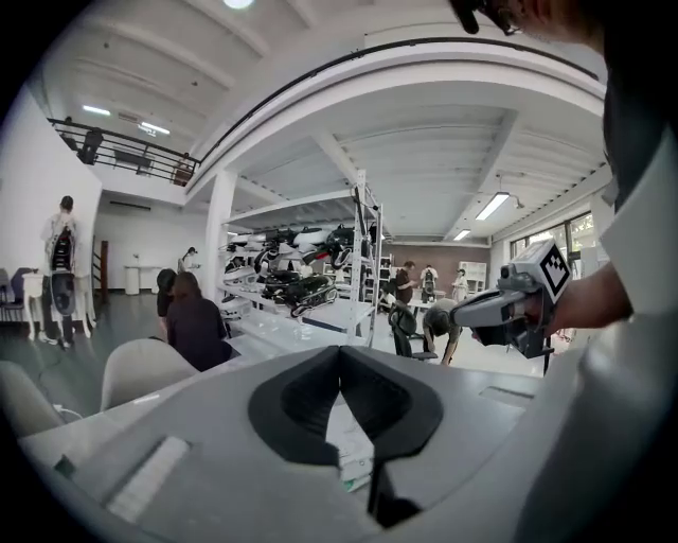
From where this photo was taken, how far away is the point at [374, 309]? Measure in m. ~1.526 m.
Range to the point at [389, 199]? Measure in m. ~3.368 m.
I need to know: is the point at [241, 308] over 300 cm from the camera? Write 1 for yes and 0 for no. 0
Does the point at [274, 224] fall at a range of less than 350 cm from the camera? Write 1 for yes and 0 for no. 1
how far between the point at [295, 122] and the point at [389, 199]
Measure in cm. ~269.2 cm.
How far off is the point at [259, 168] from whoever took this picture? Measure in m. ~2.412 m.
